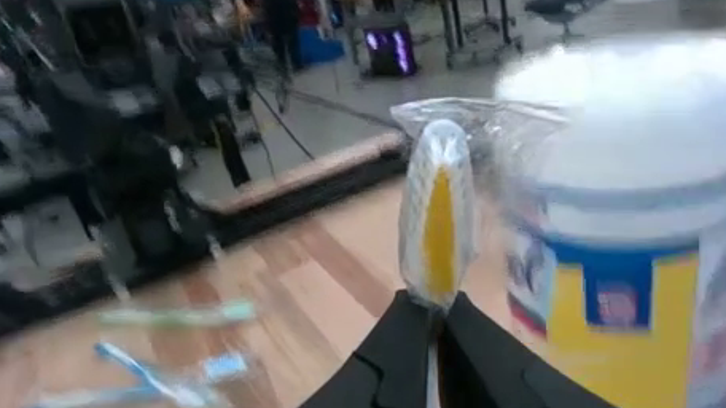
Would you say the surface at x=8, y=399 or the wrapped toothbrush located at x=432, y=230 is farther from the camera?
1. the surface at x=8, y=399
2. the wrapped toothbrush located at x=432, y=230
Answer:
1
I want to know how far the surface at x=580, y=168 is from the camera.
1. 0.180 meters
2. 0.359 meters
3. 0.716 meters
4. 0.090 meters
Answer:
1
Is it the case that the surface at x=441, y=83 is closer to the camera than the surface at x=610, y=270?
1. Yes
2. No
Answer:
2
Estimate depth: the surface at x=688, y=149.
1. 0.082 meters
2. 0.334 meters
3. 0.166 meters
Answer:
3
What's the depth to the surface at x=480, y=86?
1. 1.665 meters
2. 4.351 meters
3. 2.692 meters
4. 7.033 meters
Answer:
2
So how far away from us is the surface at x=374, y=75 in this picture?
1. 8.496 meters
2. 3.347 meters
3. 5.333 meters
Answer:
3
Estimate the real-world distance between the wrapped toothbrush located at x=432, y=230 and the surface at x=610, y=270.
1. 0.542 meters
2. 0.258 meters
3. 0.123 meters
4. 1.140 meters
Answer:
3
